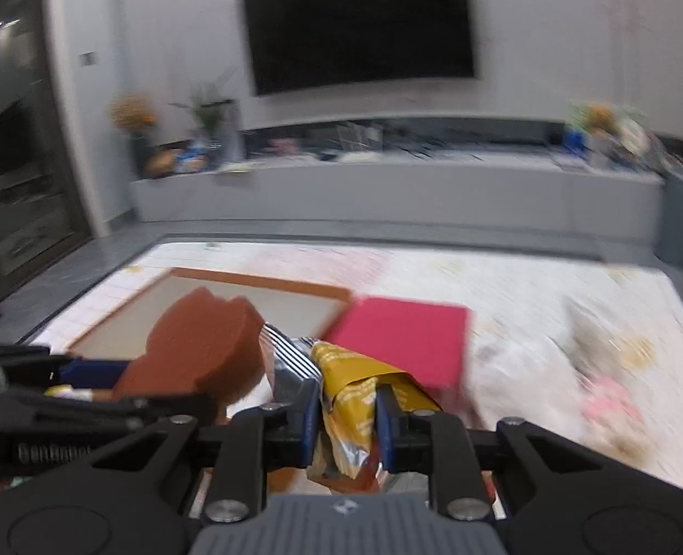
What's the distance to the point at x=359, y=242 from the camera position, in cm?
It's 179.4 cm away.

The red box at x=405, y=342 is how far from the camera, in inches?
Its depth is about 13.5 in.

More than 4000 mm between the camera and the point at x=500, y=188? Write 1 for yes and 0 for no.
0

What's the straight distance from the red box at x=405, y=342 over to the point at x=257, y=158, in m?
I get 2.136 m.

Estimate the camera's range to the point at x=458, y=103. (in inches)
It's about 69.8 in away.

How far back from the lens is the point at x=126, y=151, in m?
The depth is 2.515 m.

